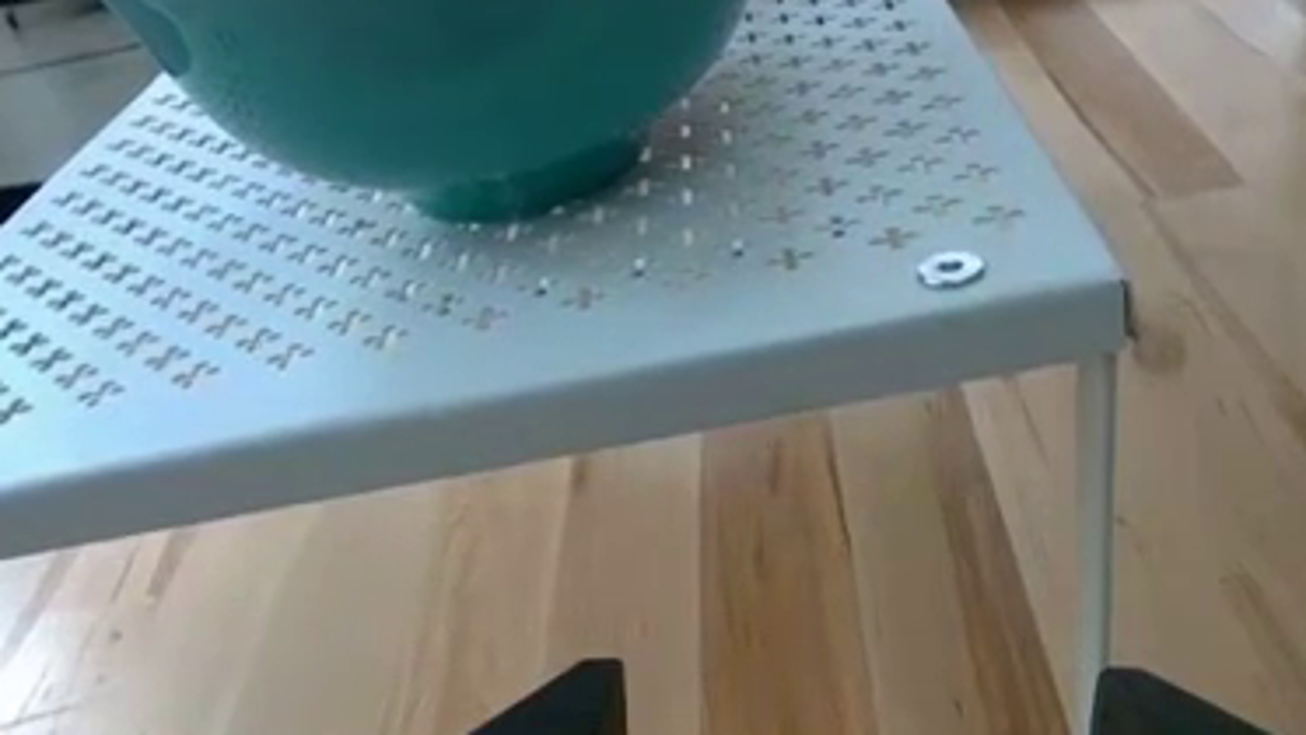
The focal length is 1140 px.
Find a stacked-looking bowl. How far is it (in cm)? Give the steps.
Pixel: (439, 40)
Endpoints: (155, 54), (716, 54)
Span in pixels = 716 - 155 = 561 px
Physical span: about 8.3 cm
Distance from the camera = focal length * physical span / span in pixels = 1140 * 8.3 / 561 = 16.9 cm
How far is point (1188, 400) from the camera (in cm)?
34.9
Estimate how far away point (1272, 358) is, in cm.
35.7
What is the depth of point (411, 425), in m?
0.158
